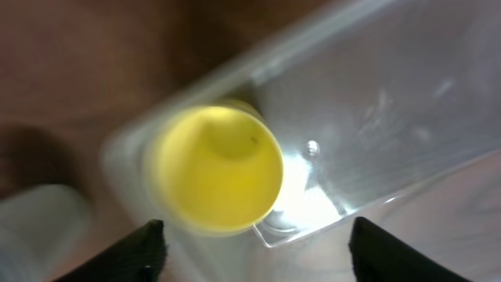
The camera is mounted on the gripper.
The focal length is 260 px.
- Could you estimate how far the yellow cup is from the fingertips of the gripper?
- Distance is 12.8 cm.
